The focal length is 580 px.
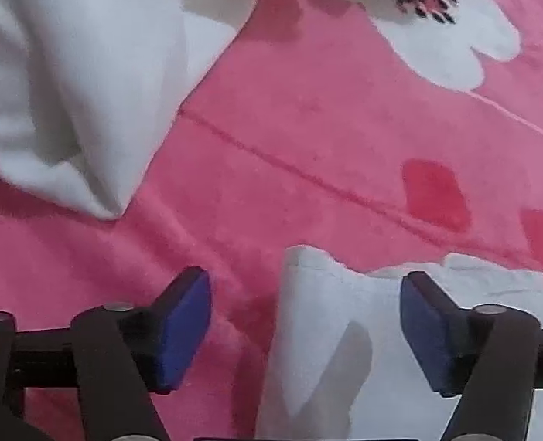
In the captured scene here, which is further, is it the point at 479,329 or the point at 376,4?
the point at 376,4

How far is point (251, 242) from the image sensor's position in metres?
0.203

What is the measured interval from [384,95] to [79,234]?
186 millimetres

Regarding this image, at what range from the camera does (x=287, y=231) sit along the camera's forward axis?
0.213m

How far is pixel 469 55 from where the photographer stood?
37.0 cm

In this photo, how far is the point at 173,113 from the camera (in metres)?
0.192

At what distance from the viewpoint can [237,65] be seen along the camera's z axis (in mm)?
242

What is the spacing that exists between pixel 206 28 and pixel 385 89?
0.112 metres

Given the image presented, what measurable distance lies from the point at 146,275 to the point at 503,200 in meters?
0.212

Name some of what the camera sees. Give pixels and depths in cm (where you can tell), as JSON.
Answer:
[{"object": "pale garment", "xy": [343, 357]}, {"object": "pink floral blanket", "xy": [343, 133], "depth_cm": 25.9}]

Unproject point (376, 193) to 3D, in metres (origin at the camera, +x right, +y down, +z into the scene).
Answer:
(0.046, -0.012, 0.250)

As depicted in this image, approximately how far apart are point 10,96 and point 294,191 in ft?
0.379

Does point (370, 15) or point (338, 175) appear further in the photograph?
point (370, 15)

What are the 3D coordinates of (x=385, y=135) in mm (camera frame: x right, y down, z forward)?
(56, -41, 277)

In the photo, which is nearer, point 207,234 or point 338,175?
point 207,234

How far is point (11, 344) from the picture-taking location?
8.7cm

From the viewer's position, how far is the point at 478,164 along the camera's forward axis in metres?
0.307

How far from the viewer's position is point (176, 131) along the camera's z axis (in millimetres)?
207
